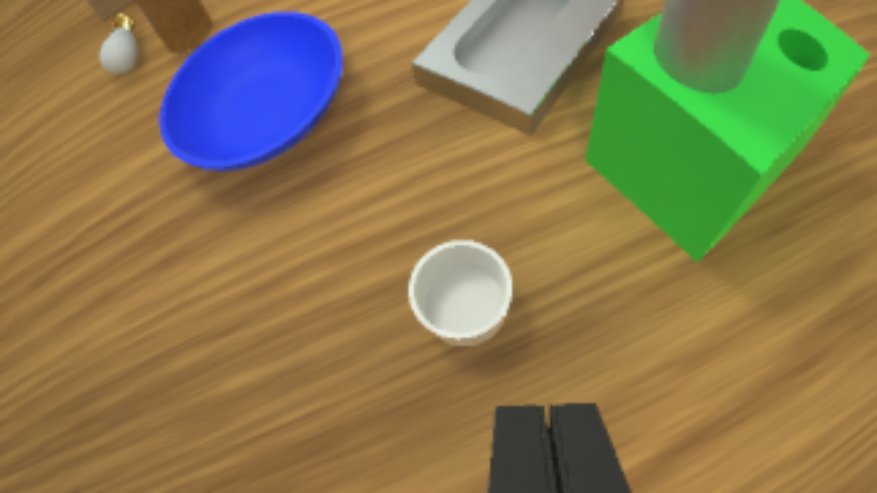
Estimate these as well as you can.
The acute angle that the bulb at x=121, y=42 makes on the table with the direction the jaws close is 72°.
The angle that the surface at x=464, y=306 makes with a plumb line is 90°.
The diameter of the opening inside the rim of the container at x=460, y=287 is 3.0 cm.
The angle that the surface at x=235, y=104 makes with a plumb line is 88°.
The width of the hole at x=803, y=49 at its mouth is 1.9 cm.
